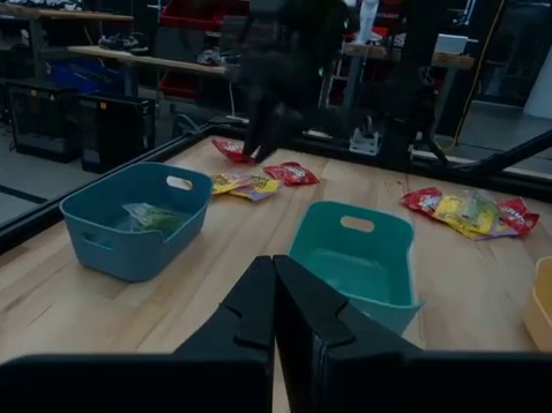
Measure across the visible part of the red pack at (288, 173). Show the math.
Real span: about 7.2 cm
Opposite edges: (268, 173), (312, 173)
Apparent span = 312 - 268 = 44 px
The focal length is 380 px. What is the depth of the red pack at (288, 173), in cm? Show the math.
Depth = focal length * real span / apparent span = 380 * 7.2 / 44 = 62.2 cm
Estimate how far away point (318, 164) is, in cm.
69.1
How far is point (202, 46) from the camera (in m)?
2.81
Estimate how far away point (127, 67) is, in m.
3.24
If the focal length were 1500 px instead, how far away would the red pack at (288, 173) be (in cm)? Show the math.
Depth = focal length * real span / apparent span = 1500 * 7.2 / 44 = 245.5 cm
